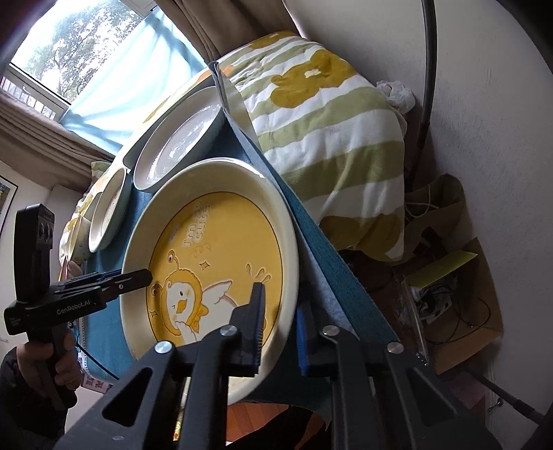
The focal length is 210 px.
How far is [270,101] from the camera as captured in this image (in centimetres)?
49.8

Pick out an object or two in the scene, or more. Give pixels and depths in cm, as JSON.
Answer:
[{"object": "striped quilt", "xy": [328, 131], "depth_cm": 39.2}]

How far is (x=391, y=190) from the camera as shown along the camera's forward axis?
371mm

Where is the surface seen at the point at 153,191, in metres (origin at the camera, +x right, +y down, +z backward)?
(-0.151, -0.054, -0.224)

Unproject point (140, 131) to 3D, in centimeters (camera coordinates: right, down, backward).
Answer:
(-76.7, -58.4, -90.2)

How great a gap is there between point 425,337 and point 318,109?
0.806 meters

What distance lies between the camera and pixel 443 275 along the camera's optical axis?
454 mm

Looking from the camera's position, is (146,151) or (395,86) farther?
(395,86)

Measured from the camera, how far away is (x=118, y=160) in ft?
3.063

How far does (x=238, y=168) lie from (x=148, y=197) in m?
0.215

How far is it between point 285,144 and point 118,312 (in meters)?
0.450

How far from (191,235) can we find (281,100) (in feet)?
1.564

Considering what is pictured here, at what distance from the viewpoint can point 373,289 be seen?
2.326 feet

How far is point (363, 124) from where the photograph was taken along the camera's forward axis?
0.357 meters

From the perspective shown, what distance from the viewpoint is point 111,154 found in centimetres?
126.6

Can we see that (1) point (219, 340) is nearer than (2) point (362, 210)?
Yes

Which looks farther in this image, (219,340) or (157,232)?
(157,232)

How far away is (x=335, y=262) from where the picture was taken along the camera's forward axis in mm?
101
